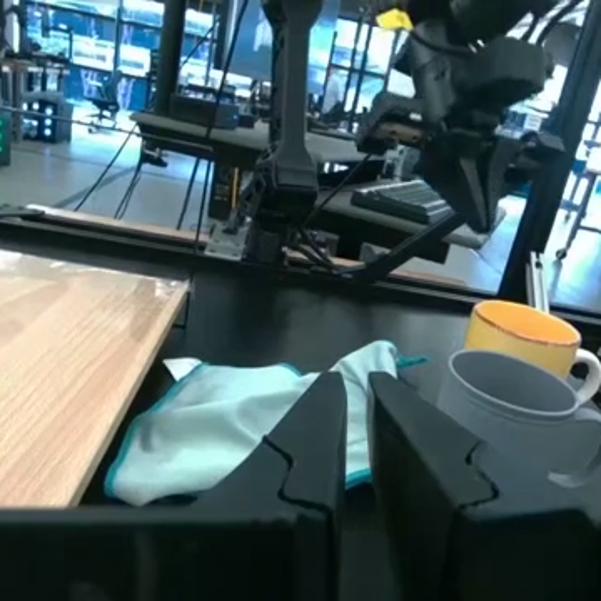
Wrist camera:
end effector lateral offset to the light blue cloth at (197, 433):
84 mm to the left
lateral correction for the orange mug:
right
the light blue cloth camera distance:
359 mm
